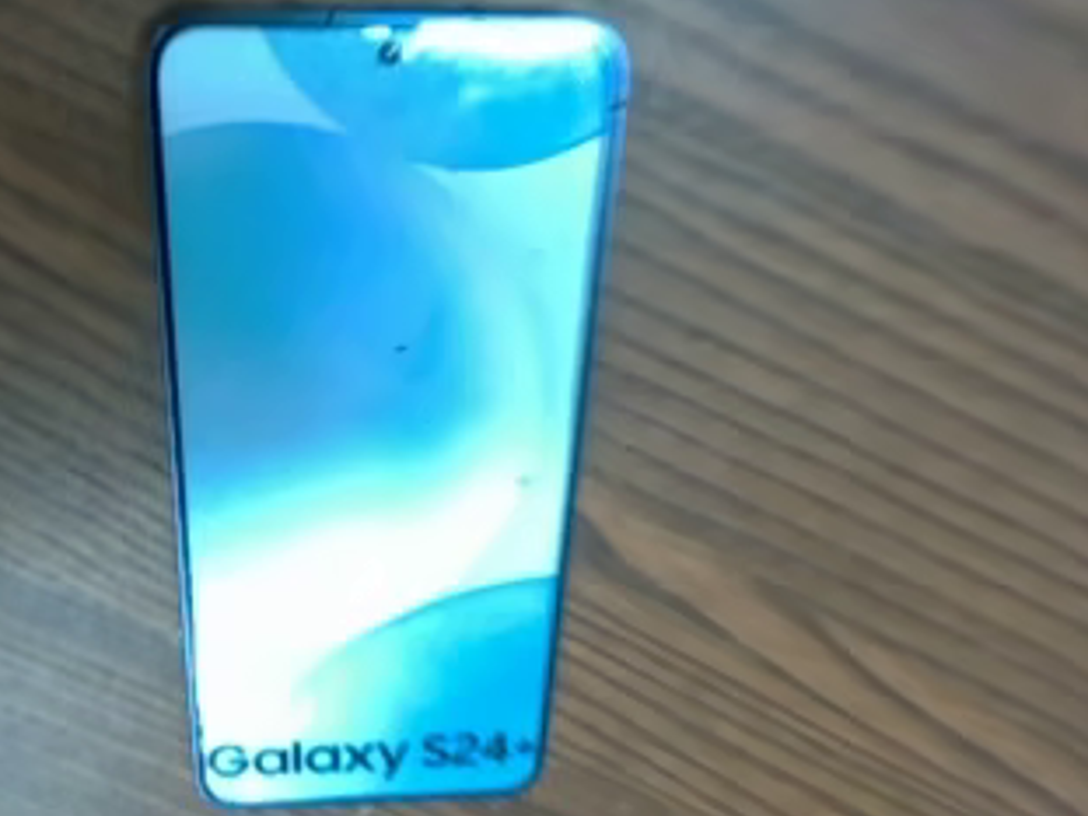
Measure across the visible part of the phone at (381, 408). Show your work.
Actual size ≈ 7.5 cm
Edges: (173, 408), (582, 408)
Size in the image = 582 - 173 = 409 px
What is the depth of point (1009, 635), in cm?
26.1
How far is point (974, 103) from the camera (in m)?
0.200
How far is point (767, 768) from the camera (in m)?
0.272
